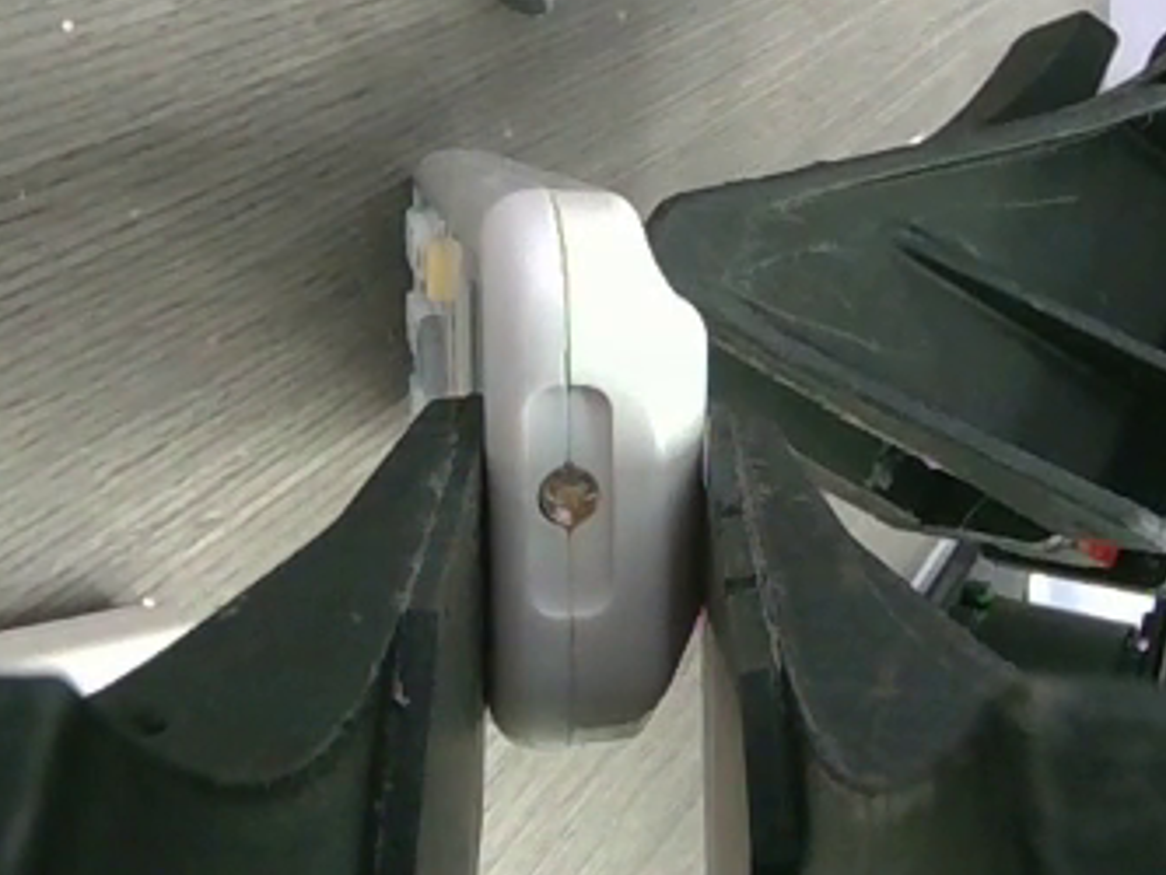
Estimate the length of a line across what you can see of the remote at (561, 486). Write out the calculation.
Real span ≈ 4.6 cm
Opposite edges: (551, 176), (570, 739)
Span in the image = √((570 - 551)² + (739 - 176)²) = 563 px
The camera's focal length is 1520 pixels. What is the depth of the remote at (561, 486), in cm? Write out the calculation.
Distance from the camera = focal length · real span / span in the image = 1520 · 4.6 / 563 = 12.4 cm
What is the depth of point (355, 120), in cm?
23.1
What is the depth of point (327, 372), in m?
0.232
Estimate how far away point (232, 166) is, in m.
0.209
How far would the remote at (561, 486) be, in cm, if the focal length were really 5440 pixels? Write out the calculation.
Distance from the camera = focal length · real span / span in the image = 5440 · 4.6 / 563 = 44.4 cm
